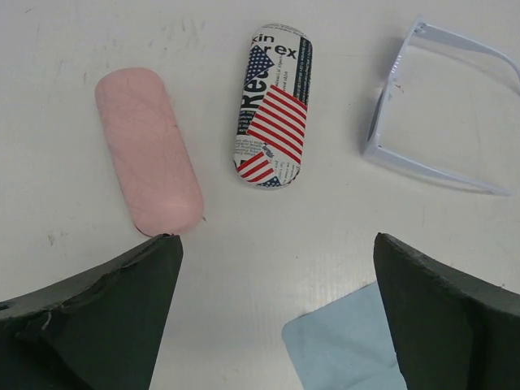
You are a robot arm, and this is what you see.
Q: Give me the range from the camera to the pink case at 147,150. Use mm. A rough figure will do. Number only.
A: 306
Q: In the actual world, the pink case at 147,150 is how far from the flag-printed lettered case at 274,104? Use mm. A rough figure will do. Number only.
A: 118
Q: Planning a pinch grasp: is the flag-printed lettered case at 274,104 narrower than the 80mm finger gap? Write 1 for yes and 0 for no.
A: 1
